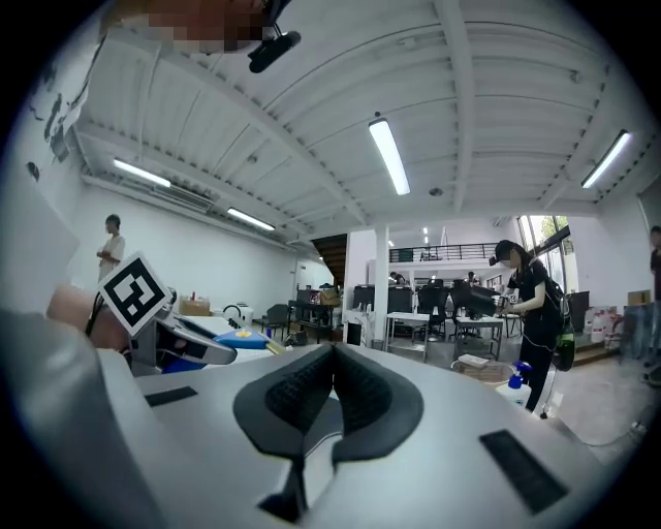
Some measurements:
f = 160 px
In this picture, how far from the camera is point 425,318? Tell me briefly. Somewhere near 2.49 metres.
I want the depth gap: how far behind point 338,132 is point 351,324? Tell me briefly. Point 351,324 is 1.38 metres farther back.
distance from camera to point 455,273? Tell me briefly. That's 7.74 metres.
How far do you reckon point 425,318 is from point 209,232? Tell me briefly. It comes to 5.84 metres.
